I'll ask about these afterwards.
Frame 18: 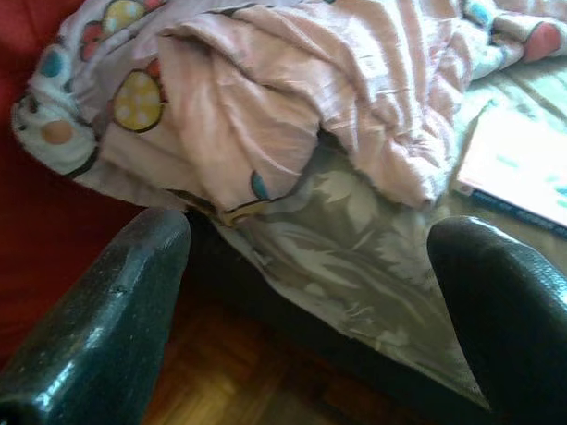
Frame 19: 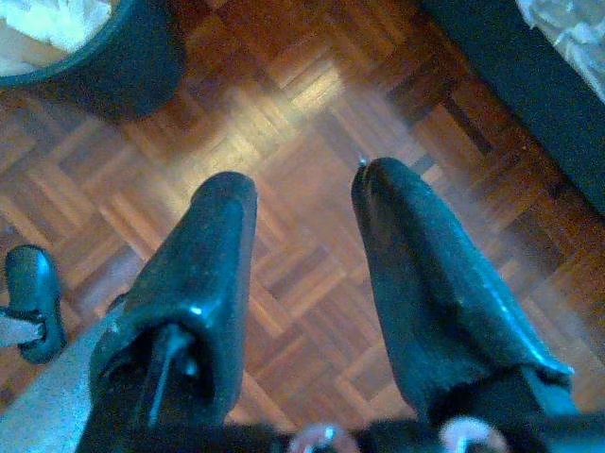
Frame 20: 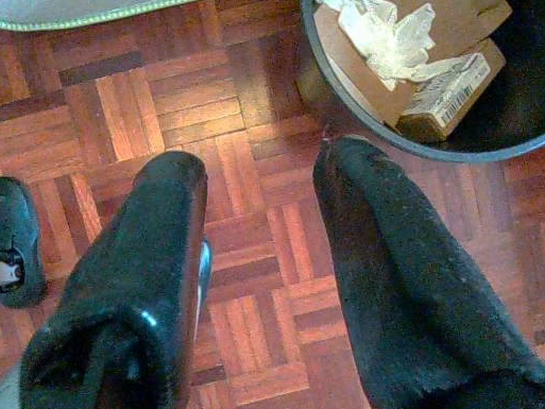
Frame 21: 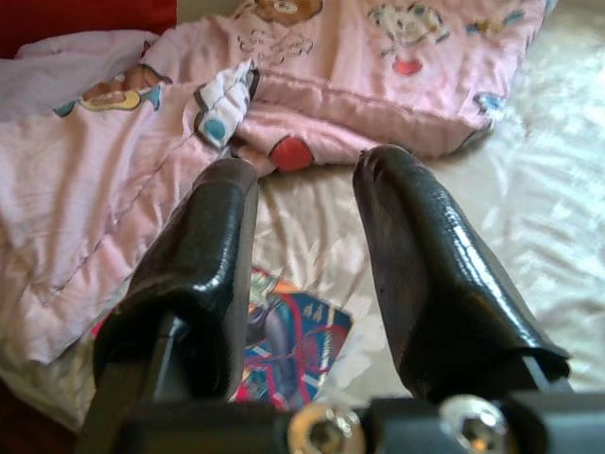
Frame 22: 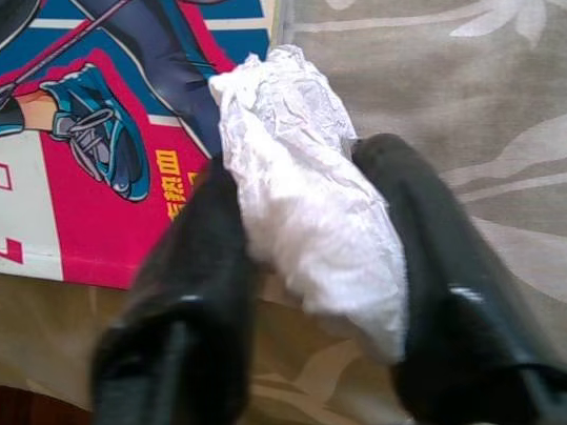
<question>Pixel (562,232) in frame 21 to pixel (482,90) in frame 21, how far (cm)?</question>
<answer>~30.4 cm</answer>
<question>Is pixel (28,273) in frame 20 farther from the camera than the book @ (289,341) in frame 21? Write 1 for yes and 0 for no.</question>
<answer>1</answer>
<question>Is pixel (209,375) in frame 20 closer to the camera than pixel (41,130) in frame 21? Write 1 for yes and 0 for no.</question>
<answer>0</answer>
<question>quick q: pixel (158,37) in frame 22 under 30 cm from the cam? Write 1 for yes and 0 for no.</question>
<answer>1</answer>
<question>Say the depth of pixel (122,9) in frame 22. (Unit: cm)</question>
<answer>~12.0 cm</answer>
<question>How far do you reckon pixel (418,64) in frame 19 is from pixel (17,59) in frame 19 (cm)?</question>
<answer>~60.0 cm</answer>
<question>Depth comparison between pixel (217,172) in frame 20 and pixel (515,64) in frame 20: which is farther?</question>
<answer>pixel (217,172) in frame 20</answer>
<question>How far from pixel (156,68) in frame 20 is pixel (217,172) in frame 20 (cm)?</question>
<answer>~17.9 cm</answer>
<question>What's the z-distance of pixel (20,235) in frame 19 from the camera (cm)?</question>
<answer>~63.8 cm</answer>
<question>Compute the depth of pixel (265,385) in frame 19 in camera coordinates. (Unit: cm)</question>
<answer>~68.5 cm</answer>
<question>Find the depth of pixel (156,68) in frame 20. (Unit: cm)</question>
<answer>~63.4 cm</answer>
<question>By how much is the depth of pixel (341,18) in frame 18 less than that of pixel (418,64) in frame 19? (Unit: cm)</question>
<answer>26.0 cm</answer>
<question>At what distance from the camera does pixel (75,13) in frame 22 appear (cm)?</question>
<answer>~12.4 cm</answer>
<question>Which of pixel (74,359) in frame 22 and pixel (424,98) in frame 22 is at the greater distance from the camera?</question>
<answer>pixel (74,359) in frame 22</answer>
